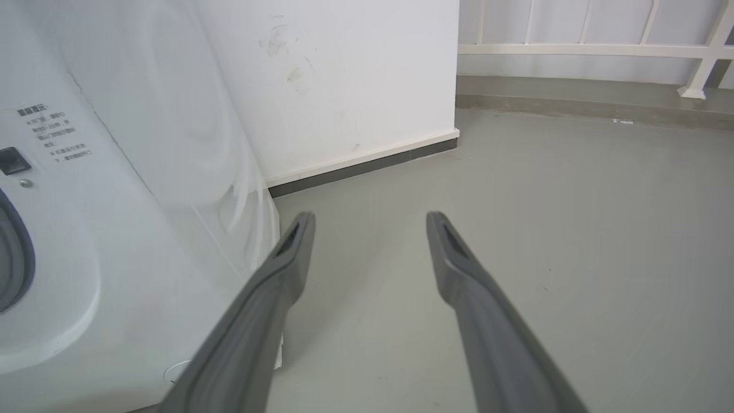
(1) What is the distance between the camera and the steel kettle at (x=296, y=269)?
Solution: No steel kettle in this image.
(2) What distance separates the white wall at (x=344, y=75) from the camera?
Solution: Around 81.5 centimetres.
